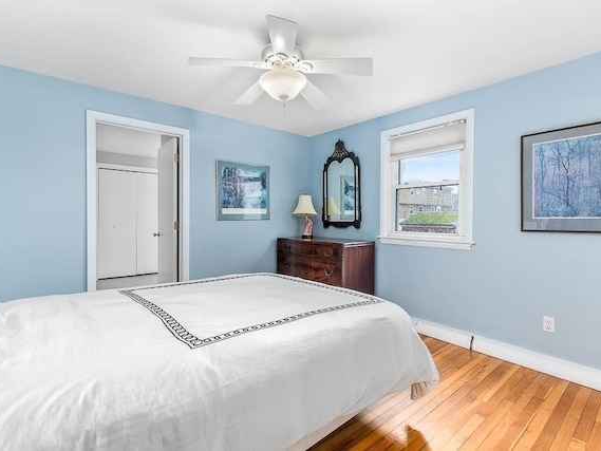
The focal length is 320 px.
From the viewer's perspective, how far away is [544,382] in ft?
7.36

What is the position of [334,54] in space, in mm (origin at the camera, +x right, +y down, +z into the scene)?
(235, -1178, 2216)

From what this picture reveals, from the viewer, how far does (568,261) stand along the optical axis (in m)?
2.30

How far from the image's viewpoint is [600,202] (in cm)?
215

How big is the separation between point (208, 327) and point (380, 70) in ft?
7.22

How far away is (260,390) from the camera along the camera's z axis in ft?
3.63

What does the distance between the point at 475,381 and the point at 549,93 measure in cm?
220

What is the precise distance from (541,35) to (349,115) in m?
1.83

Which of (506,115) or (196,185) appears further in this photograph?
(196,185)

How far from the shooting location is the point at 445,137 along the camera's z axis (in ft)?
10.1

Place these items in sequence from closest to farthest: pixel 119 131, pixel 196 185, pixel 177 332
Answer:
pixel 177 332, pixel 196 185, pixel 119 131

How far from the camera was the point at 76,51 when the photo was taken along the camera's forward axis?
228cm

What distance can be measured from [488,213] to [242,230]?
2563mm

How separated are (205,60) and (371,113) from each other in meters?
2.05

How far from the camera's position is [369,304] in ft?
5.67

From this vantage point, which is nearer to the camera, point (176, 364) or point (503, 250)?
point (176, 364)

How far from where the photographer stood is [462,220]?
9.74 feet

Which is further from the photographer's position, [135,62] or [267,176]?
[267,176]

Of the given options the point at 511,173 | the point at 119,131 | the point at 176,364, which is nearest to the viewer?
the point at 176,364

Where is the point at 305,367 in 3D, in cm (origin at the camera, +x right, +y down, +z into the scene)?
(2, 55, 125)

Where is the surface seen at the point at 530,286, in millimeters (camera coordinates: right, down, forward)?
(1805, 480, 2488)

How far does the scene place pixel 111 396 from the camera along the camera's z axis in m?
0.90

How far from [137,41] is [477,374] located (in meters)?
3.33
